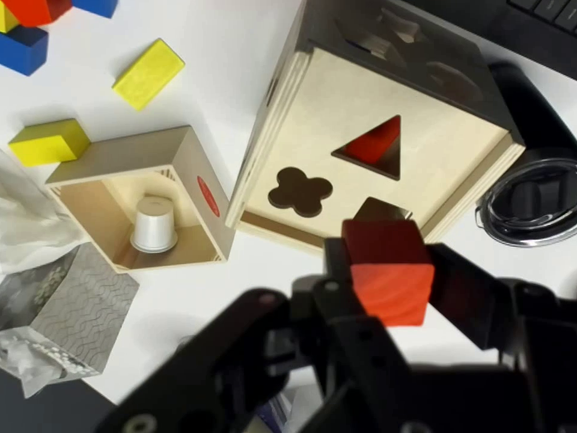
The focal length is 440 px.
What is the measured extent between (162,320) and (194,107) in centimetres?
39.3

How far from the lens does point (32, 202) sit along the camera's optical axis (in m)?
0.483

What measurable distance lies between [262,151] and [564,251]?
0.404m

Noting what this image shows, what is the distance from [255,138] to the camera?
279mm

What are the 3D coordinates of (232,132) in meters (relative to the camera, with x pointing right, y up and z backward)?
(-0.053, 0.080, -0.422)

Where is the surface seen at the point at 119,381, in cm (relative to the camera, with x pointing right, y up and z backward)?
(-32.3, -31.8, -86.0)

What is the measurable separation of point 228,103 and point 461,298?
0.314m

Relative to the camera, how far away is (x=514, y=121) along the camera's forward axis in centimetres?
26.3

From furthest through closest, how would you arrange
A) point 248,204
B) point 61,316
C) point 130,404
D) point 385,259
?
point 61,316
point 248,204
point 385,259
point 130,404

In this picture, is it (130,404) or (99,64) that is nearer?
(130,404)

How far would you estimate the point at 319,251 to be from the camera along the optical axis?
322 millimetres

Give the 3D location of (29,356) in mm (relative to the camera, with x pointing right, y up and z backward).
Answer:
(-274, -148, -478)

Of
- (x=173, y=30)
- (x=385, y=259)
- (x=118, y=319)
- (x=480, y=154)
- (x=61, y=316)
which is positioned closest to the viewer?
(x=385, y=259)

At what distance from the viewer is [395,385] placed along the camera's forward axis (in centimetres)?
8.0

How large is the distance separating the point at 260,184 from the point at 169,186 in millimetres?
208

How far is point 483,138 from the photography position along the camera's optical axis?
0.836 ft

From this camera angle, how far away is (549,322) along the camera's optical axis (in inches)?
3.97

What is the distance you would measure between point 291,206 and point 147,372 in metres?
0.645

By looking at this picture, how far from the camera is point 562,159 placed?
0.258 metres

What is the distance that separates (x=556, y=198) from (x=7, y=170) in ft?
1.669

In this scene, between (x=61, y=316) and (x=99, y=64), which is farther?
(x=61, y=316)

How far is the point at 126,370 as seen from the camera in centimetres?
82.2

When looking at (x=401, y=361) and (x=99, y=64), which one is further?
(x=99, y=64)
